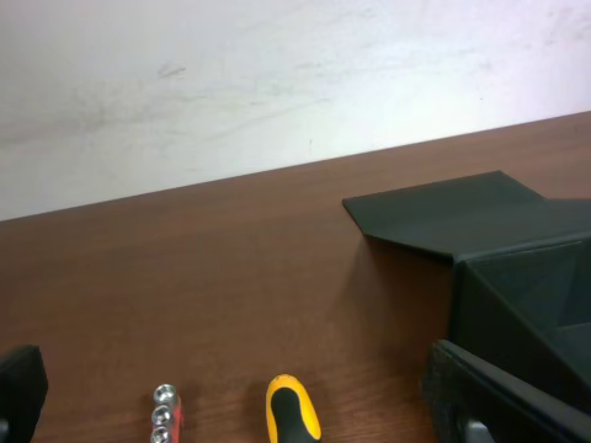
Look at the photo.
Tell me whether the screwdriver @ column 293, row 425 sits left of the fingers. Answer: No
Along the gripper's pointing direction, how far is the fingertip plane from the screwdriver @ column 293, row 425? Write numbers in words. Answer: Eighty-three millimetres
